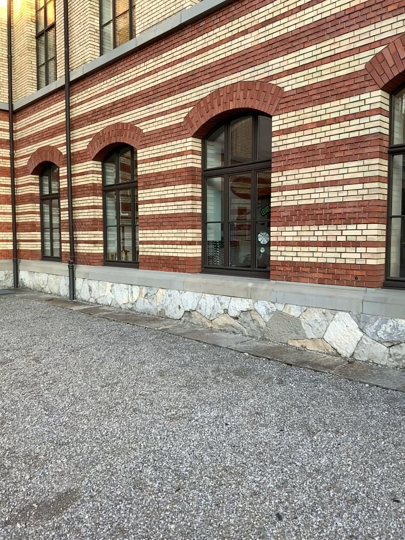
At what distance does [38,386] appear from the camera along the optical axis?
4508 millimetres

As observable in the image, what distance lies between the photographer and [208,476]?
291 cm

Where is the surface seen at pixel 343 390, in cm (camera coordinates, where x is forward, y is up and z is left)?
(447, -126, -142)

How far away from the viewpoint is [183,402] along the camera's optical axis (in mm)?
4172

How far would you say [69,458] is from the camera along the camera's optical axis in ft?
10.4

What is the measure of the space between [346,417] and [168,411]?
5.03 ft

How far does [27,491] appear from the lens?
2752 mm

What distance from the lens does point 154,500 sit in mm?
2664

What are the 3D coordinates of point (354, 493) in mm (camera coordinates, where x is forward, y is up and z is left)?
(2725, -1398, -931)

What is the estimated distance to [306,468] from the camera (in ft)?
9.85

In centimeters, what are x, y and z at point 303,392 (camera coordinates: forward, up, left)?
(443, -127, -101)

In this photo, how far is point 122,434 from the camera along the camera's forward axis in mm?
3525

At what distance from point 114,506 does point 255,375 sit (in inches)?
102

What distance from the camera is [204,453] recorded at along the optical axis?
3.21 meters
